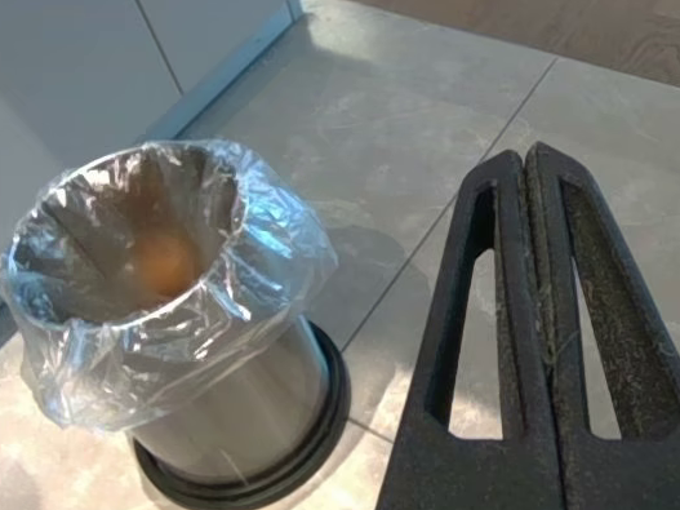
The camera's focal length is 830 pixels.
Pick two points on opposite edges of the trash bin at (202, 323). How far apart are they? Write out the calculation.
Real span ≈ 21.4 cm
Opposite edges: (26, 378), (316, 289)
Span in the image = sqrt((316 - 26)^2 + (378 - 289)^2) = 303 px
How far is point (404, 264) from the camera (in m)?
0.95
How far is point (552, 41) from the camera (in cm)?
117.2
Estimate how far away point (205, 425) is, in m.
0.70
